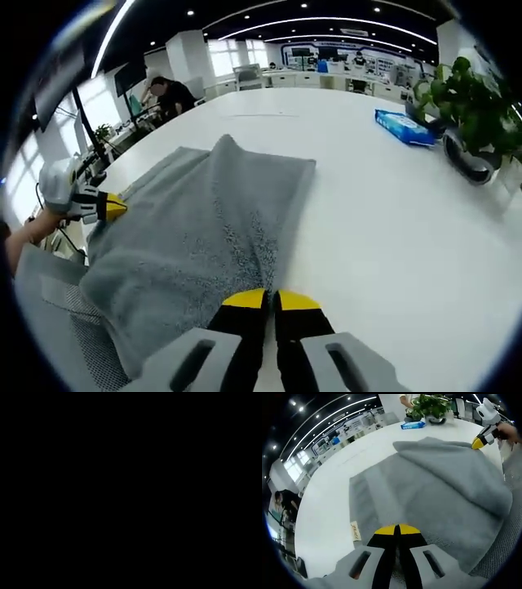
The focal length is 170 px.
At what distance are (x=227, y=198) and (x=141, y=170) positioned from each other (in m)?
0.340

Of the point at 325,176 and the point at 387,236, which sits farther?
the point at 325,176

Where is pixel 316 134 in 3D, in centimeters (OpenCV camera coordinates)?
(10.3, -15.4, 33.2)

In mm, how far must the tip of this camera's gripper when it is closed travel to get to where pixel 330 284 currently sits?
44

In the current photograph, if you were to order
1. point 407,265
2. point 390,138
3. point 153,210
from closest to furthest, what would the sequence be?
point 407,265
point 153,210
point 390,138

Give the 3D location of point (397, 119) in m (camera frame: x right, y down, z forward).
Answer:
(0.344, -0.234, 0.315)

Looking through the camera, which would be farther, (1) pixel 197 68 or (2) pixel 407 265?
(1) pixel 197 68

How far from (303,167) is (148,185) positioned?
0.298 m

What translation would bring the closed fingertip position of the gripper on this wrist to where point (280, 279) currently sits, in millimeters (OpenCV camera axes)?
(-1, 5, 6)

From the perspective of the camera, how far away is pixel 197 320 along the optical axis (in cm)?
11.0

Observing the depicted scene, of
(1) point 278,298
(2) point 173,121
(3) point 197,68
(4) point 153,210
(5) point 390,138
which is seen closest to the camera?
(1) point 278,298

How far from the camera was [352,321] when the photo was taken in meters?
0.104

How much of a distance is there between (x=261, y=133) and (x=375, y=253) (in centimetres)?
33.2

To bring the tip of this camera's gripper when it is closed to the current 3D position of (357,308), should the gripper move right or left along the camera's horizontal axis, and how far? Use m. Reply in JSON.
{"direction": "right", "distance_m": 0.063}

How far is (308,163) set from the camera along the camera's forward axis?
245mm

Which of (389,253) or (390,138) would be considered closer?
(389,253)

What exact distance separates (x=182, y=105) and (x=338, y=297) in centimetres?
222.0

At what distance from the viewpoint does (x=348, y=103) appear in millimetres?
534

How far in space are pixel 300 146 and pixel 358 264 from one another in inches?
9.11

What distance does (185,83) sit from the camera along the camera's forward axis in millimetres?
1598

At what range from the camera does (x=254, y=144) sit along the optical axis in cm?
32.6

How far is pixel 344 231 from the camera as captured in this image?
0.542ft

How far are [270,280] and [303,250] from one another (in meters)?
0.048

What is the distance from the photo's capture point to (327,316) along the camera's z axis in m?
0.112

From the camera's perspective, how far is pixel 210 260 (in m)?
0.151

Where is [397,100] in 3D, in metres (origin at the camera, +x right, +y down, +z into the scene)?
(1.844, -1.524, 1.561)

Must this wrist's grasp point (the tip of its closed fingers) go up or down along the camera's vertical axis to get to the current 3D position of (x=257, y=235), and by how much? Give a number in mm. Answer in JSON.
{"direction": "up", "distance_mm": 29}
